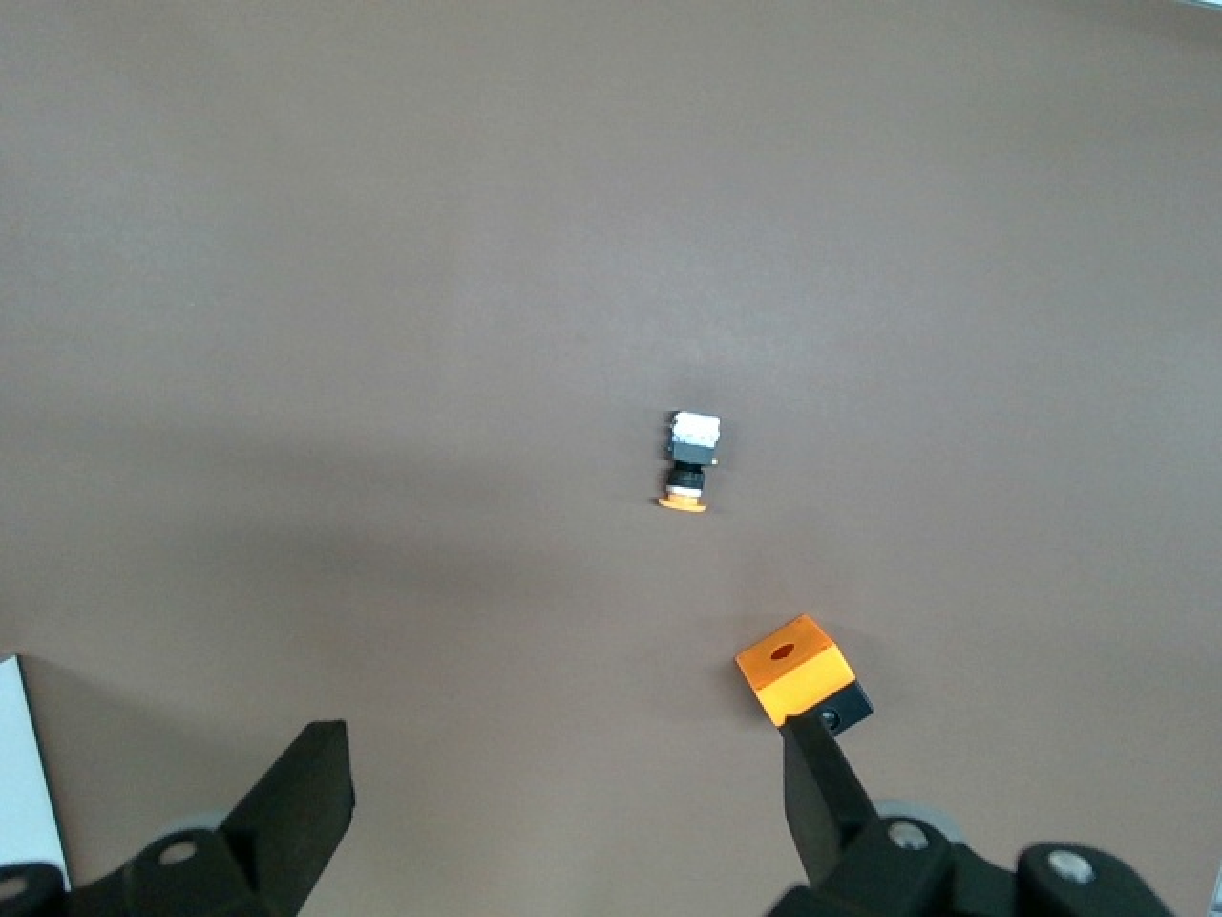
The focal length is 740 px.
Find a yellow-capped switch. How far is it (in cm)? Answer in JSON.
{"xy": [795, 669], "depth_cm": 55.7}
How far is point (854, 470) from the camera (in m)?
0.617
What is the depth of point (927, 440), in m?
0.617
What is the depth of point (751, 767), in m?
0.644
